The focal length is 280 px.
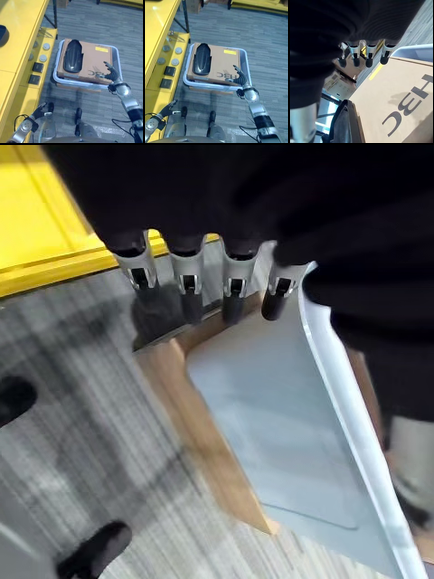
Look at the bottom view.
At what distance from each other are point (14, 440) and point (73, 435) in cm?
9.3

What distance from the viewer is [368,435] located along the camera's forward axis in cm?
33.4

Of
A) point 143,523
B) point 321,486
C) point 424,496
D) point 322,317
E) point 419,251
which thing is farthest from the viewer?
point 143,523

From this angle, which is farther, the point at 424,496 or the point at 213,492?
the point at 213,492

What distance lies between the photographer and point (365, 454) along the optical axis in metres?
0.351

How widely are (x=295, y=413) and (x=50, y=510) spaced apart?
0.478 m

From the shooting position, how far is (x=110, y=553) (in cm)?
53.3

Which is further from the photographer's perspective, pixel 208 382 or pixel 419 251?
pixel 208 382

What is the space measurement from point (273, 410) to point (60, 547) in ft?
1.551

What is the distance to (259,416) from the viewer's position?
0.490 metres

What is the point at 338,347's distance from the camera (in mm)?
311

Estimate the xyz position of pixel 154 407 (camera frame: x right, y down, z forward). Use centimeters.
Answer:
(-14.5, 10.6, 64.0)

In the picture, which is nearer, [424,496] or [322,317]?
[424,496]

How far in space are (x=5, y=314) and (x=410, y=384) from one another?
0.605 m

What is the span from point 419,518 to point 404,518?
128 mm

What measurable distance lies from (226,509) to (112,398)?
1.376 feet

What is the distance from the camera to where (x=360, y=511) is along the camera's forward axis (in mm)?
411

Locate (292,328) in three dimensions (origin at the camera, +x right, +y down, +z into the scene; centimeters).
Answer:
(9.3, -4.1, 35.5)

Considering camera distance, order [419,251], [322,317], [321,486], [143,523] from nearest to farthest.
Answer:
[419,251], [322,317], [321,486], [143,523]

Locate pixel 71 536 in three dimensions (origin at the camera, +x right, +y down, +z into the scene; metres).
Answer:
(-0.278, 0.336, 0.517)

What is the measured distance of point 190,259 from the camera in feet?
0.520

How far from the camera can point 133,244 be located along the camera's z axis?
0.416ft

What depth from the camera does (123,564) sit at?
22.08 inches
